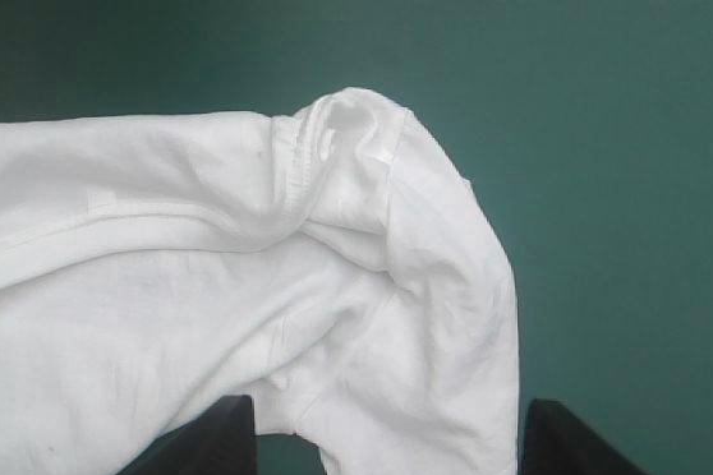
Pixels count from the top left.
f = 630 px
[request] distance camera the sleeve at pixel (410, 420)
Answer in inches. Answer in JSON.
[reply] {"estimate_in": 12.2}
[request] The T-shirt at pixel (308, 262) — how far ahead of the fingertips along the approach axis, in inches? Answer in JSON.
[reply] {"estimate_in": 7.7}
[request] Gripper pointing at the sleeve at pixel (410, 420) with under 2 in of offset from its axis? Answer in JSON.
[reply] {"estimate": false}
